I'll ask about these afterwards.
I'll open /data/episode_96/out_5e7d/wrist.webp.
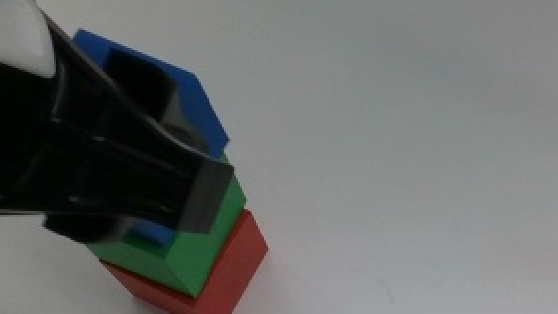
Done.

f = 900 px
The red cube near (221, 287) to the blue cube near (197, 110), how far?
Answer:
0.109 m
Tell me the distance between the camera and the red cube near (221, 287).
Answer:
0.395 m
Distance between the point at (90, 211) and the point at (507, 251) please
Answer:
0.222 m
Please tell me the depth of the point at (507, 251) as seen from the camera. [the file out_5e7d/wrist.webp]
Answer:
0.416 m
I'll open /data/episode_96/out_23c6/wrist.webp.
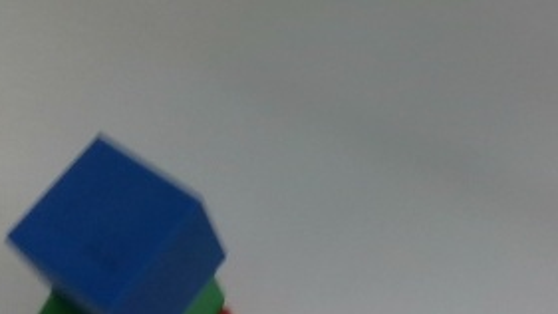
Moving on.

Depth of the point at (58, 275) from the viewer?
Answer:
0.306 m
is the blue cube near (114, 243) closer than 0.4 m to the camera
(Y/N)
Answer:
Y
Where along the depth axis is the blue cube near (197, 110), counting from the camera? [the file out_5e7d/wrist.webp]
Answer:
0.315 m
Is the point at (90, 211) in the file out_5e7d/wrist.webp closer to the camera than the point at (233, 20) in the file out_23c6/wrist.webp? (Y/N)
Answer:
Y
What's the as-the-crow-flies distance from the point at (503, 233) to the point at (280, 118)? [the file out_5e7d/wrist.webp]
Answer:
0.127 m
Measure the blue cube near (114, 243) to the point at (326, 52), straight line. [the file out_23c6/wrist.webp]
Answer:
0.242 m
